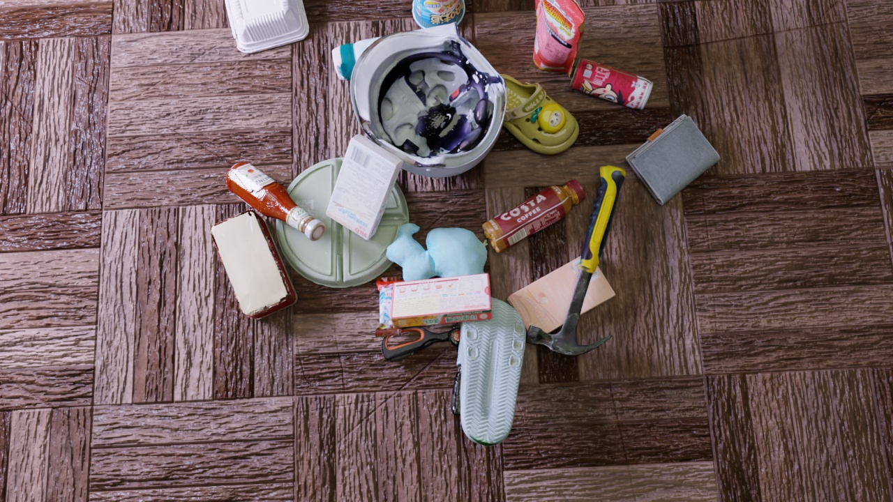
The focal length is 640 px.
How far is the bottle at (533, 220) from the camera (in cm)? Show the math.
Edge pixels: (488, 240), (582, 187)
Actual size parallel to the image plane ~ 17.9 cm
Size in the image = sqrt((582 - 488)**2 + (240 - 187)**2) = 108 px
Depth = focal length * actual size / size in the image = 640 * 17.9 / 108 = 106.1 cm
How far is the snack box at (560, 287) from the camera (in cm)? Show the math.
Edge pixels: (521, 319), (602, 272)
Actual size parallel to the image plane ~ 15.2 cm
Size in the image = sqrt((602 - 521)**2 + (319 - 272)**2) = 94 px
Depth = focal length * actual size / size in the image = 640 * 15.2 / 94 = 103.5 cm
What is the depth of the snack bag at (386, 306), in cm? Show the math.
Edge pixels: (388, 276), (387, 336)
Actual size parallel to the image plane ~ 9.8 cm
Size in the image = sqrt((388 - 387)**2 + (336 - 276)**2) = 60 px
Depth = focal length * actual size / size in the image = 640 * 9.8 / 60 = 104.5 cm
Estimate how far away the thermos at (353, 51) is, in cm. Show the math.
Edge pixels: (336, 75), (455, 23)
Actual size parallel to the image plane ~ 22.7 cm
Size in the image = sqrt((455 - 336)**2 + (75 - 23)**2) = 130 px
Depth = focal length * actual size / size in the image = 640 * 22.7 / 130 = 111.8 cm
